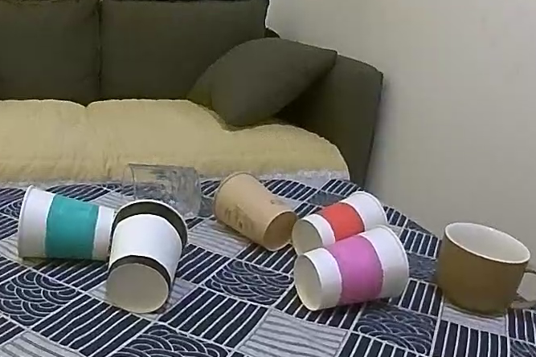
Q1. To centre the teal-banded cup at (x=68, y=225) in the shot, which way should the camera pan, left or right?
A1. left

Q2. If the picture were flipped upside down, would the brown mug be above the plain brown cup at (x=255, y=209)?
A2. yes

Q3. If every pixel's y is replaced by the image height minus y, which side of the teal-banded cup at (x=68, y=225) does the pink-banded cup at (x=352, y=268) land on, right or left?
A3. right

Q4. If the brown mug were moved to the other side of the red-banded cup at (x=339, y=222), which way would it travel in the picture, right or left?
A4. left

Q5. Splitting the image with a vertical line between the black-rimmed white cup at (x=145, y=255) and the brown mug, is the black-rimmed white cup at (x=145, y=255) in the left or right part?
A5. left

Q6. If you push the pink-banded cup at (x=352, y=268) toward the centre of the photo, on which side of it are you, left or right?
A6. right

